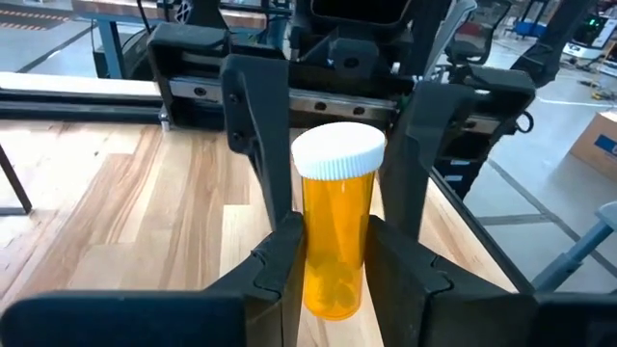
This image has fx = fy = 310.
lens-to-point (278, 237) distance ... 85 millimeters
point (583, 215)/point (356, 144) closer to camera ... Point (356, 144)
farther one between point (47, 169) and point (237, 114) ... Point (47, 169)
